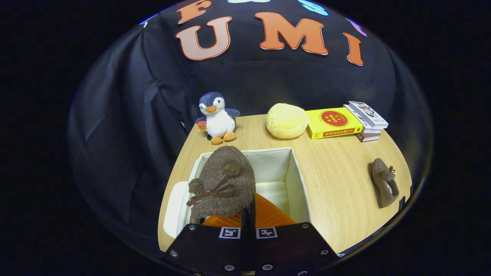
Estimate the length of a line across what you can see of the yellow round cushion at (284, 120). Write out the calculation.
Real span ≈ 15.3 cm
Opposite edges: (266, 116), (306, 126)
Span in pixels = √((306 - 266)² + (126 - 116)²) = 41 px
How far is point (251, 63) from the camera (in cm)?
50.0
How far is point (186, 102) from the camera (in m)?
0.725
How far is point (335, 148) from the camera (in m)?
0.407
